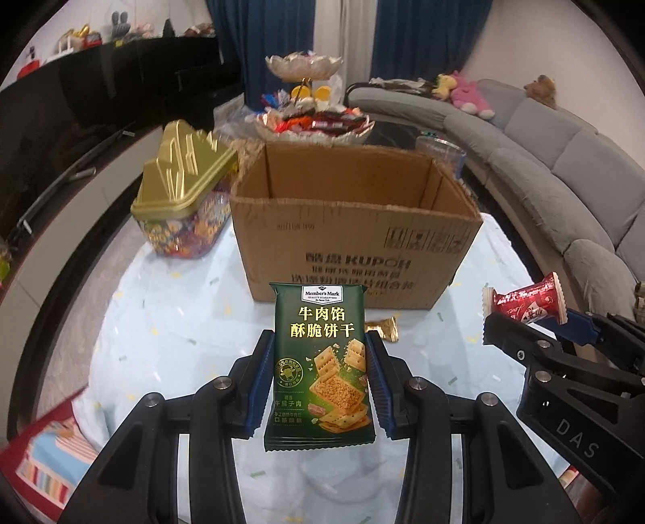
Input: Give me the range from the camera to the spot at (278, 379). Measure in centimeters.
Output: around 10.6 centimeters
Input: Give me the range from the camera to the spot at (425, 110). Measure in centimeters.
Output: around 146.6 centimeters
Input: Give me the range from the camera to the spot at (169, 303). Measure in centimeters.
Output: around 30.0 centimeters
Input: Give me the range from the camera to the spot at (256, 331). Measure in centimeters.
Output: around 28.2 centimeters
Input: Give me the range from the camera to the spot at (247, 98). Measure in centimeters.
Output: around 202.3 centimeters
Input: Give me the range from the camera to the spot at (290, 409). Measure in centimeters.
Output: around 10.0 centimeters
